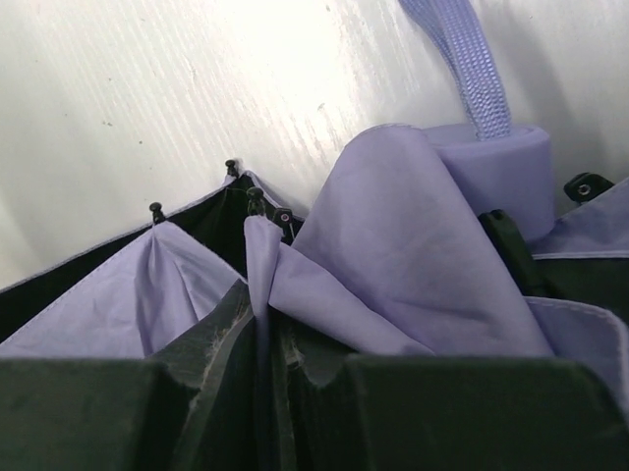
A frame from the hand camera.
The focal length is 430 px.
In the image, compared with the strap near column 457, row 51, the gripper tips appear lower.
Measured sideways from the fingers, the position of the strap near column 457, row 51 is 55mm right.
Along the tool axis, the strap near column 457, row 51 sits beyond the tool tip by 34mm.
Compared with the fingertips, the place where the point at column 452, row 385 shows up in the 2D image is lower.
